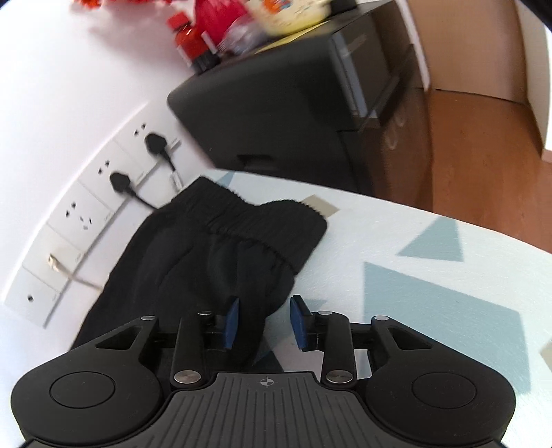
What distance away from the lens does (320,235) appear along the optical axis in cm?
20.9

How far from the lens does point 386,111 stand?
228mm

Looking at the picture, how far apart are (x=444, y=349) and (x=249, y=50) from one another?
1.036ft

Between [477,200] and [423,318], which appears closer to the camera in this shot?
[423,318]

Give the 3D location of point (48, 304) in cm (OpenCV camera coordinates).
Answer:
(-36.1, 11.2, 30.4)

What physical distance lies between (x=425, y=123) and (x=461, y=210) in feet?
2.25

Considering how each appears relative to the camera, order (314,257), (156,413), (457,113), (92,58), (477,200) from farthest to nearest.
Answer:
(457,113)
(477,200)
(92,58)
(314,257)
(156,413)

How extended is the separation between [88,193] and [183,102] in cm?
19.8

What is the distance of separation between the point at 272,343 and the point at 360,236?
0.11 meters

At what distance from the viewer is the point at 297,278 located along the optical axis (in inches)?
8.09

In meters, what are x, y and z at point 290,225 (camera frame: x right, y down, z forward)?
(0.021, -0.010, 0.209)

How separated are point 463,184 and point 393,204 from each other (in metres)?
1.03

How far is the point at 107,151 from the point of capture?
32.5 centimetres

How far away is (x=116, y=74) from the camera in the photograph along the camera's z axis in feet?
0.96

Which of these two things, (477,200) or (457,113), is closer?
(477,200)

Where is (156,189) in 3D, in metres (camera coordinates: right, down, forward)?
(-0.180, -0.081, 0.398)

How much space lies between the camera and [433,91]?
1310 millimetres

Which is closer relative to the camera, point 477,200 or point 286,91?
point 286,91

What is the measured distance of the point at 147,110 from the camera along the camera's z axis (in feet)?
1.14

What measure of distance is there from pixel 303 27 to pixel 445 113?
4.954ft

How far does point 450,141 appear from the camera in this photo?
102.1cm

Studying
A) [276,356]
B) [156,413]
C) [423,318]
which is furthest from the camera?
[276,356]

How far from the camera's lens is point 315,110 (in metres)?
0.20
